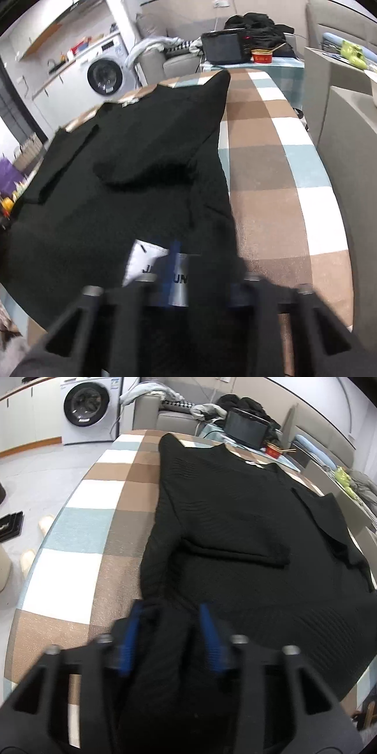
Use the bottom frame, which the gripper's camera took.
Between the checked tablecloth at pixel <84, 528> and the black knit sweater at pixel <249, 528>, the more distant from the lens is the black knit sweater.
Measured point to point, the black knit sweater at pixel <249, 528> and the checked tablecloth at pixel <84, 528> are 19.2 centimetres apart.
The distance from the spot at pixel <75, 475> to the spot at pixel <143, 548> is 128.9 centimetres.
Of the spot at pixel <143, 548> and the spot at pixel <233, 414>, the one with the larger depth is the spot at pixel <233, 414>.
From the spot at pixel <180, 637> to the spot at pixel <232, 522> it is 14.8 centimetres.
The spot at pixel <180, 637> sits 11.7 centimetres from the camera.
